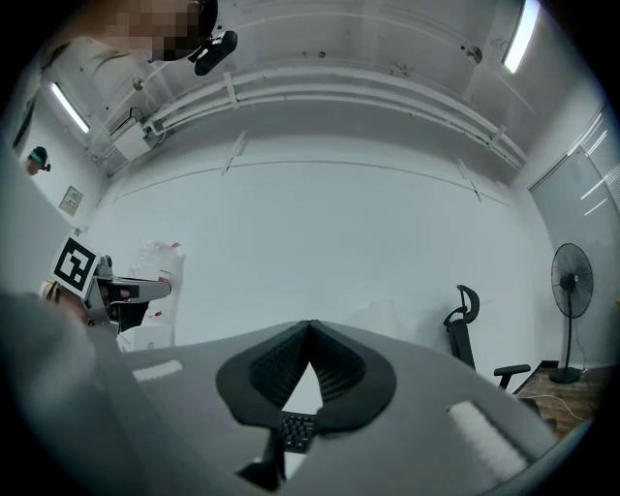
Query: Distance of point [422, 316] from the lens? Tell me briefly.
Result: In camera coordinates, point [422, 316] has a depth of 66.4 cm.
Query: Distance of point [333, 152] from the lens? Tell me briefly.
Result: In camera coordinates, point [333, 152] has a depth of 116.8 cm.
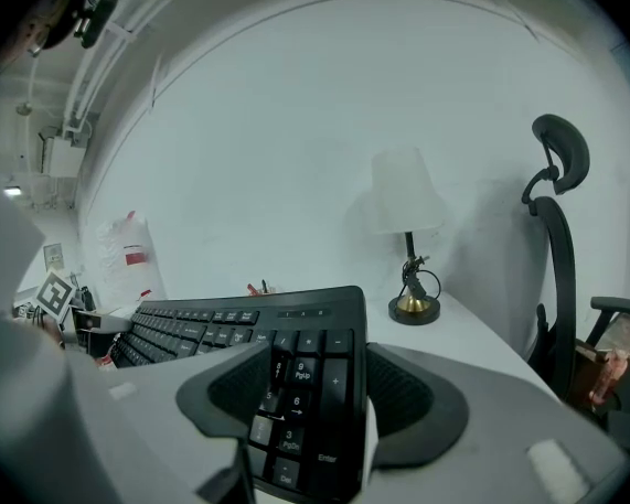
Query: Distance of point [223, 289] from the lens? Tell me briefly.
Result: In camera coordinates, point [223, 289] has a depth of 63.6 cm.
Query: Distance of point [392, 231] from the lens? Tell me briefly.
Result: In camera coordinates, point [392, 231] has a depth of 31.5 cm.
